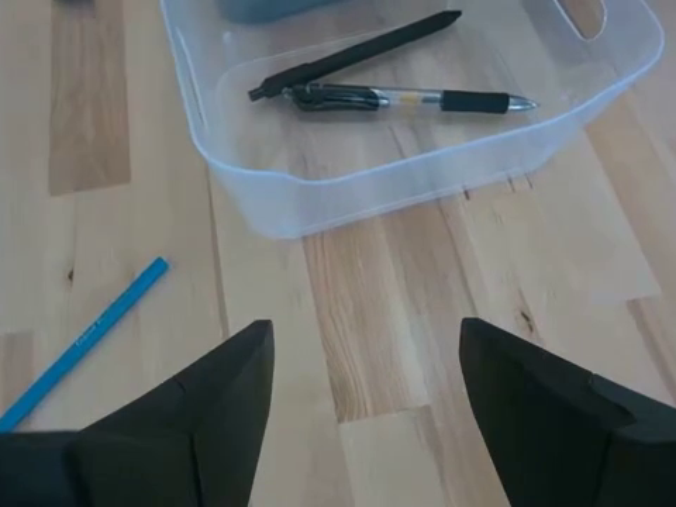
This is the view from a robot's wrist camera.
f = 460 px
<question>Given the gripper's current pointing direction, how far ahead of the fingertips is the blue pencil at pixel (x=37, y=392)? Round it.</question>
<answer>3 in more.</answer>
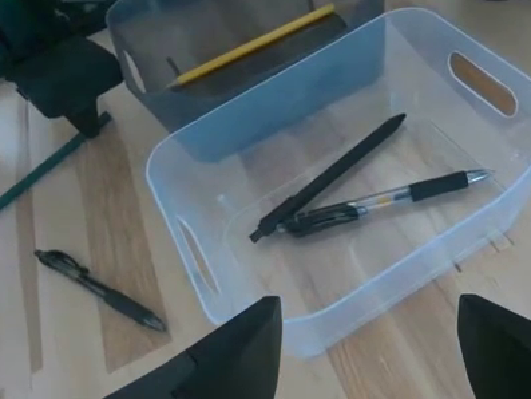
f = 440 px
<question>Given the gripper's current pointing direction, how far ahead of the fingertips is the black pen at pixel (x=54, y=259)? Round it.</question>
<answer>8 in more.</answer>
